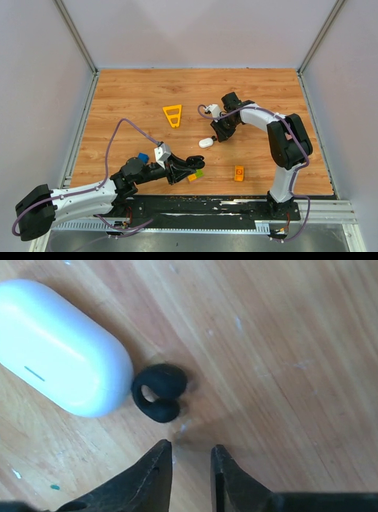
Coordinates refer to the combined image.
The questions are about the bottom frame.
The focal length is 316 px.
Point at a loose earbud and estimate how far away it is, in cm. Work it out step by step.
Pixel: (160, 391)
Opposite edges: (150, 417), (165, 363)
Apparent size = √((165 - 150)² + (417 - 363)²) = 56 px
Physical size ≈ 2.5 cm
Distance from the camera = focal length · physical size / apparent size = 316 · 2.5 / 56 = 14.1 cm
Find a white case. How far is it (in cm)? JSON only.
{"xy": [53, 346], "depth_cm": 11.8}
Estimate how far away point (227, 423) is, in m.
0.144
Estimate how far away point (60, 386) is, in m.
0.126
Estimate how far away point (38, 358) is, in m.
0.121
